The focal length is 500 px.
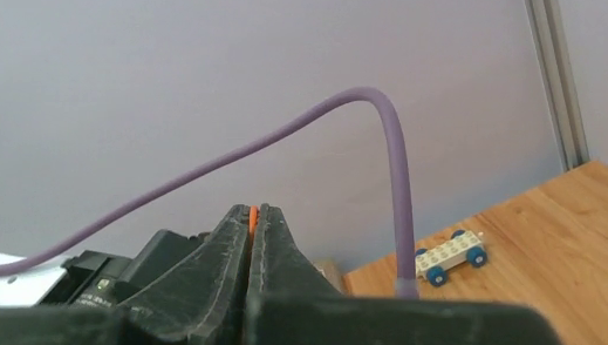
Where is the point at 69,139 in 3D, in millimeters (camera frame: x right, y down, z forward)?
(-345, -49, 713)

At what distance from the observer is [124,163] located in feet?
2.446

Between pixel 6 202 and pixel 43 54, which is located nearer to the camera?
pixel 43 54

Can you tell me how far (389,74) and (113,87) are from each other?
0.403 meters

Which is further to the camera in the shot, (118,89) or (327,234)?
(327,234)

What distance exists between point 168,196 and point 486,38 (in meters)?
0.540

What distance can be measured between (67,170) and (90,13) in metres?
0.239

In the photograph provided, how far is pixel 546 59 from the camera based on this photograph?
0.776m

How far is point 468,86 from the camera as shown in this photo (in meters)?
0.785

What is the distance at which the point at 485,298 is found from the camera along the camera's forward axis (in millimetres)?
702

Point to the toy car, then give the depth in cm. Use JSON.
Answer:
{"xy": [449, 255], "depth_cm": 75.4}

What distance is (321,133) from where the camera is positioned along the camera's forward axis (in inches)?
30.65

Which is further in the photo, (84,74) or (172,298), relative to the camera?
(84,74)

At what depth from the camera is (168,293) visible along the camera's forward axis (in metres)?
0.081

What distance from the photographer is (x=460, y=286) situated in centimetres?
73.6

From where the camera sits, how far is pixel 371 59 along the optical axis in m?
0.740

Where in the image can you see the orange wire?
(253, 215)

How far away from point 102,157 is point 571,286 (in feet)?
2.185

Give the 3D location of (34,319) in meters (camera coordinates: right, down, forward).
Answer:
(-0.018, 0.010, 0.032)

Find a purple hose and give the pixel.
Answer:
[366,94]
